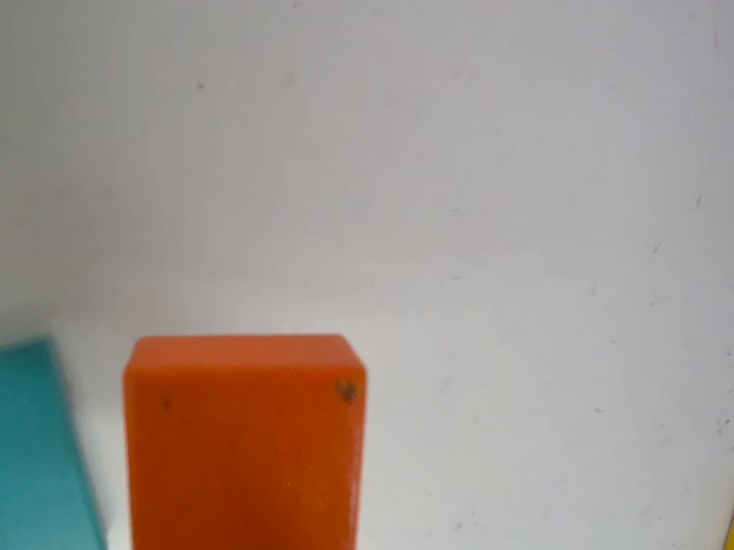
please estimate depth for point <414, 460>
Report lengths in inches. 7.5
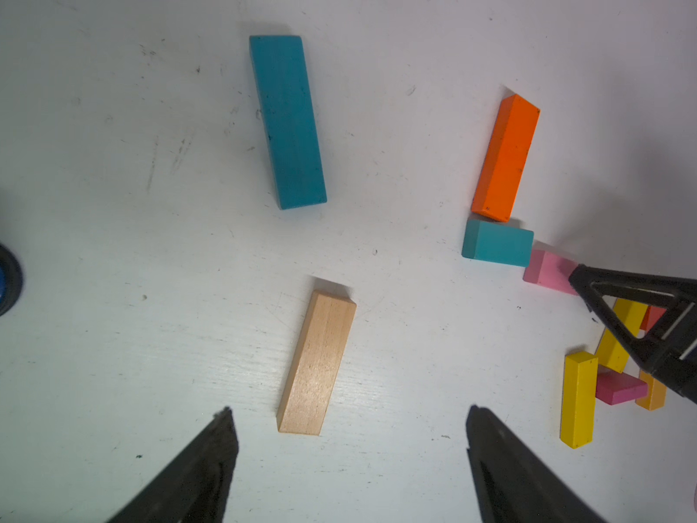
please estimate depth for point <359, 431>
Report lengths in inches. 9.0
